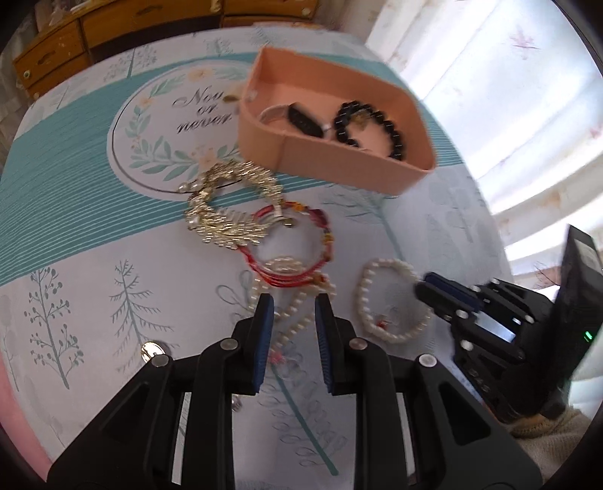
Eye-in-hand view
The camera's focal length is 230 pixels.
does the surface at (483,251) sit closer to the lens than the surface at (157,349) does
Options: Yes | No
No
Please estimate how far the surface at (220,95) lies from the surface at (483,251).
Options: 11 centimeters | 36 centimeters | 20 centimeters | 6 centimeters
36 centimeters
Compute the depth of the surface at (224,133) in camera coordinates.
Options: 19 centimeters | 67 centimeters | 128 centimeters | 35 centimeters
19 centimeters
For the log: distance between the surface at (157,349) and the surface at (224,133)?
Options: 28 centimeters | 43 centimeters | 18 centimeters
18 centimeters
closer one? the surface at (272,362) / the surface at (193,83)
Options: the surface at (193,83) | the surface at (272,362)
the surface at (272,362)
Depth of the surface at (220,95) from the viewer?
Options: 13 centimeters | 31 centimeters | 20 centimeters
20 centimeters
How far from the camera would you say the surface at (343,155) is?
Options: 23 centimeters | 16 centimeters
16 centimeters
